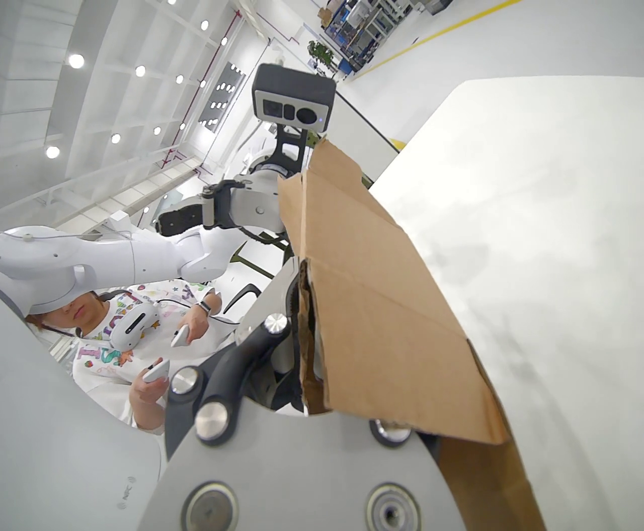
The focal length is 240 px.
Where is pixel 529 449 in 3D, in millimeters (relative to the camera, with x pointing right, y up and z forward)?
(156, -146, 154)

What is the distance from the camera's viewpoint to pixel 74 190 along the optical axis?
446.5cm

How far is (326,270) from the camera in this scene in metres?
0.08

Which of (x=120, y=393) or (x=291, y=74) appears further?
(x=120, y=393)

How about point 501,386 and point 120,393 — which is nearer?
point 501,386

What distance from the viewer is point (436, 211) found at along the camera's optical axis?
0.36 metres

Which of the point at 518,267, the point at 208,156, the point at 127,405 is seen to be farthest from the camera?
the point at 208,156

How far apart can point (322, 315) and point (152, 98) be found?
272.49 inches

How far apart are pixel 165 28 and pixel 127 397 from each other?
6280mm

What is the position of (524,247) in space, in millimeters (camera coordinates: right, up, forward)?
(211, 4, 232)

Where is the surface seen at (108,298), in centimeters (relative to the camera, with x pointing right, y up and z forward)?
(-70.5, -15.9, 77.4)

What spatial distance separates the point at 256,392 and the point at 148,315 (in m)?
0.85

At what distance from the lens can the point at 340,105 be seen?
1353 mm

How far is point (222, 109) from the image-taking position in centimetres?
590.8

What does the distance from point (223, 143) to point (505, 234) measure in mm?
6727

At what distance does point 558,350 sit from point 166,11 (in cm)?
648.9

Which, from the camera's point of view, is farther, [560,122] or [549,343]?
[560,122]

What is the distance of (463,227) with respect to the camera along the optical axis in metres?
0.31

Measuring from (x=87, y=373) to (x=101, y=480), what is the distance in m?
0.53

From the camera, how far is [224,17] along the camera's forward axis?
5162 mm

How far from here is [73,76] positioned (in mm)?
3466

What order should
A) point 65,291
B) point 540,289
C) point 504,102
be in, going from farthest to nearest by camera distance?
point 65,291
point 504,102
point 540,289

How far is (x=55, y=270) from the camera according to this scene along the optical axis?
0.36 meters
